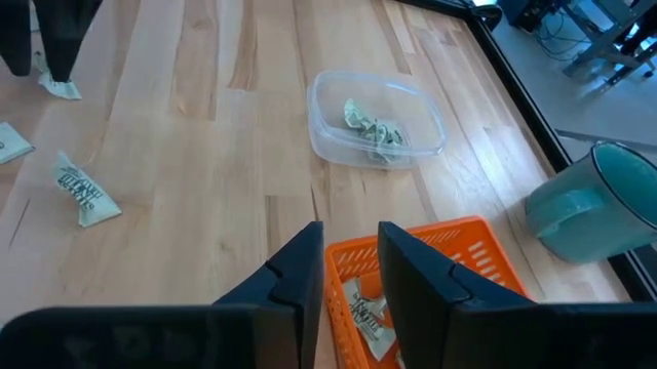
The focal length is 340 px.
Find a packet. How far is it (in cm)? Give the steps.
Location: (99, 208)
Edges: (55, 166), (103, 219)
Apparent size = sqrt((103 - 55)^2 + (219 - 166)^2) = 72 px
Physical size ≈ 4.9 cm
Distance from the camera = focal length * physical size / apparent size = 340 * 4.9 / 72 = 23.1 cm
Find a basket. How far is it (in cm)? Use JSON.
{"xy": [462, 237], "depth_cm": 29.1}
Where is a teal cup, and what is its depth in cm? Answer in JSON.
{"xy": [591, 208], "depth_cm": 30.8}
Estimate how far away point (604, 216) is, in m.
0.31
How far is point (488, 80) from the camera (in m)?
0.54
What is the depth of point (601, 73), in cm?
309.6
